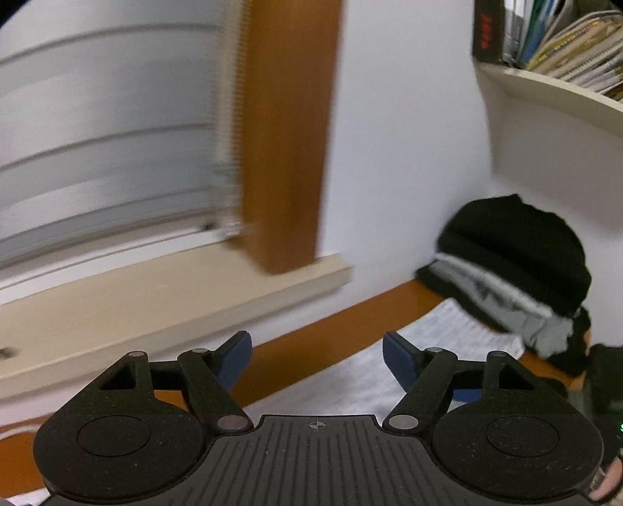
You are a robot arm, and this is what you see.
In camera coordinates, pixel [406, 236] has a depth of 0.49 m.
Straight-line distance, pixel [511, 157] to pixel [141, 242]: 0.80 m.
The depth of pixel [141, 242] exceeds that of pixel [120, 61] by 0.13 m.
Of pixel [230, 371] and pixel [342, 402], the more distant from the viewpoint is pixel [342, 402].
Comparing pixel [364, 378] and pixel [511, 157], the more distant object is pixel [511, 157].
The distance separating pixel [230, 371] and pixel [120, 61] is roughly 0.31 m.
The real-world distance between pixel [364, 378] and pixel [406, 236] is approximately 0.26 m.
